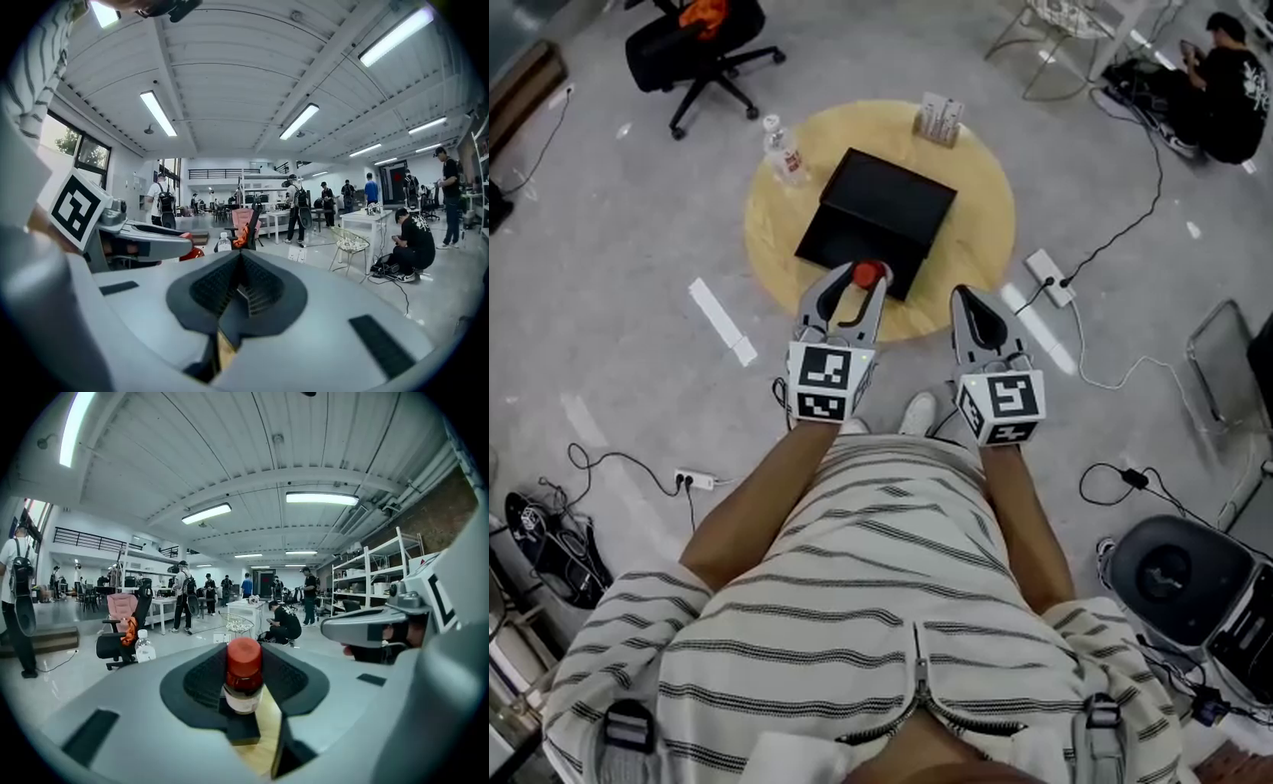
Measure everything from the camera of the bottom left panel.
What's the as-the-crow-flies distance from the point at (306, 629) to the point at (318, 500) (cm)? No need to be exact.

308 cm

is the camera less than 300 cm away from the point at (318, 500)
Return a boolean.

True

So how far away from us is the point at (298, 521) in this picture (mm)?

2739 mm

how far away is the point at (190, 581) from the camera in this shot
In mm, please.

2404 mm

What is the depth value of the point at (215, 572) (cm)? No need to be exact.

531 cm

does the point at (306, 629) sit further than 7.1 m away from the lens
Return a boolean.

False

